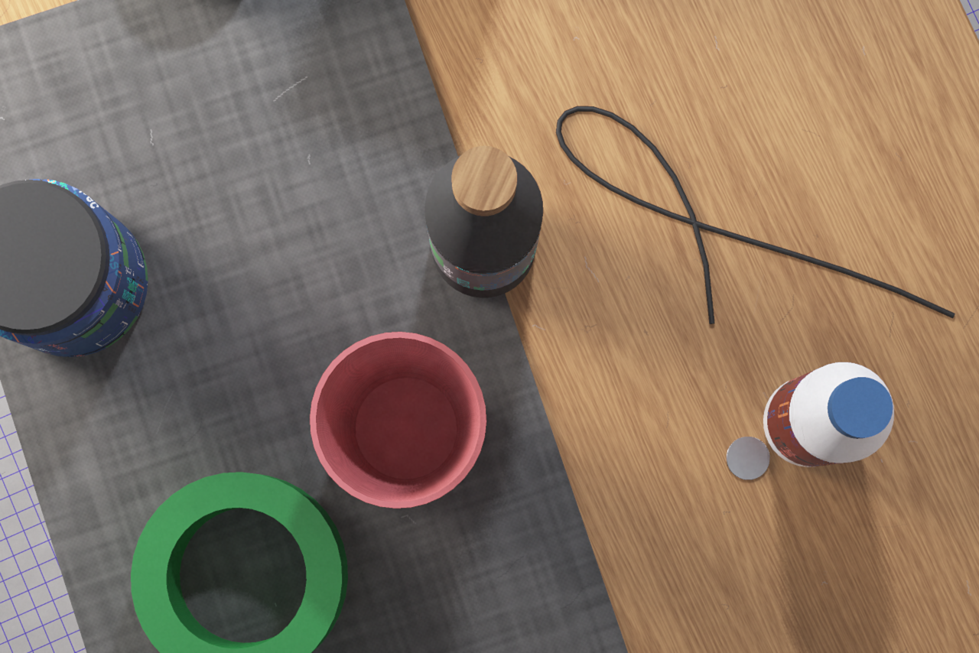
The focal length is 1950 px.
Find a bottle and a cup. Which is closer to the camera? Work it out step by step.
Bottle: at (829, 416), depth ≈ 96.9 cm
Cup: at (398, 420), depth ≈ 111.0 cm
Compare the depths: 96.9 < 111.0
Closer to the camera: bottle
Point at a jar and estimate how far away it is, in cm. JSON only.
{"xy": [66, 270], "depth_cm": 100.5}
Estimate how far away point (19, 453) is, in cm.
197.0
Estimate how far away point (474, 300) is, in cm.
112.0
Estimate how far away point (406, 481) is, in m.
1.094
